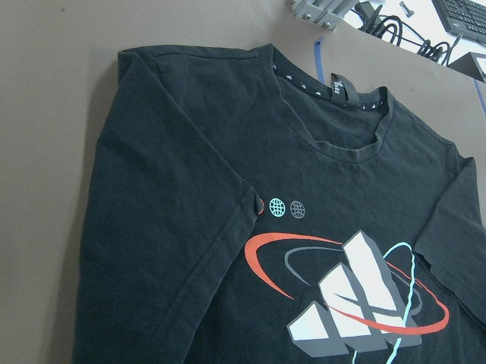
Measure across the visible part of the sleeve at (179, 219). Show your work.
Actual span ≈ 13.0 cm
Endpoints: (88, 205), (251, 230)
Span in the image = √((251 − 88)² + (230 − 205)²) = 165 px
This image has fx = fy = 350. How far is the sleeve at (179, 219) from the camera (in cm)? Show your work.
Depth = focal length × actual span / span in the image = 350 × 13.0 / 165 = 27.6 cm
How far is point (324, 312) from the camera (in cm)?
31.4
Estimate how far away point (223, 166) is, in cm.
30.4
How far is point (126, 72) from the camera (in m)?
0.281
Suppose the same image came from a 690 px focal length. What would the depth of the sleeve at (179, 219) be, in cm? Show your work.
Depth = focal length × actual span / span in the image = 690 × 13.0 / 165 = 54.4 cm
